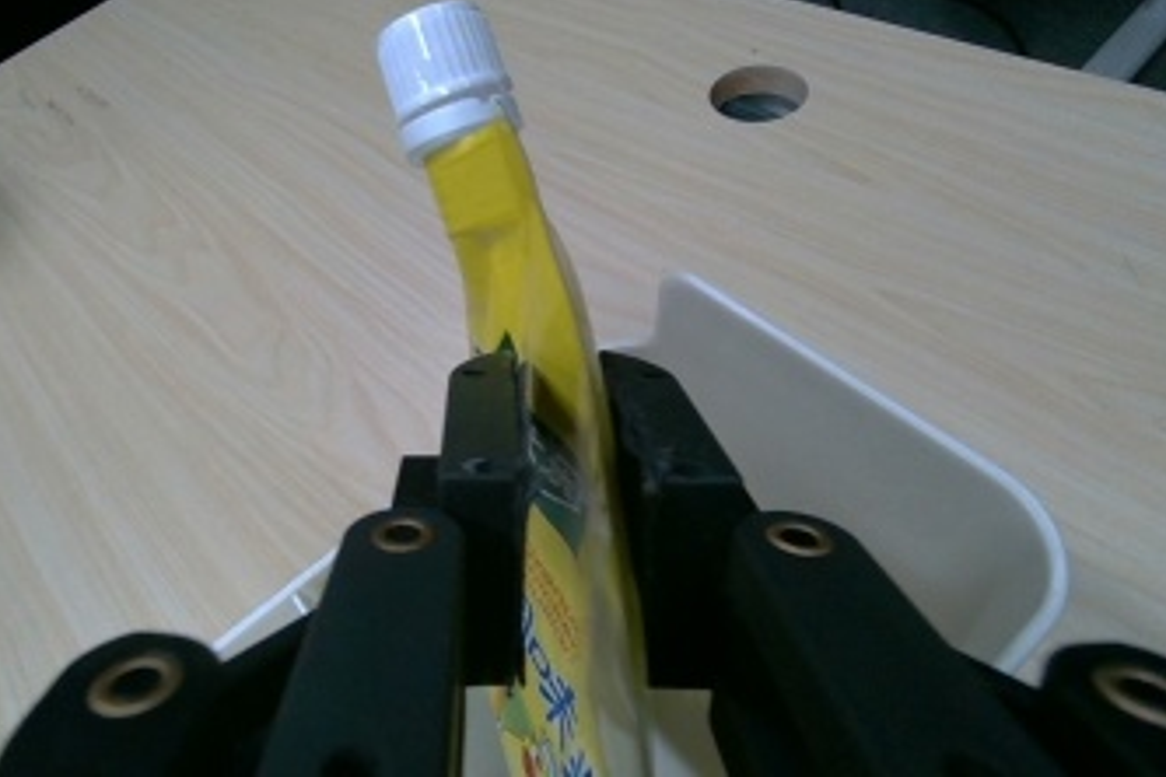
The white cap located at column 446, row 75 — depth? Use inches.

3.9 in.

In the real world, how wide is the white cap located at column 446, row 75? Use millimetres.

16 mm.

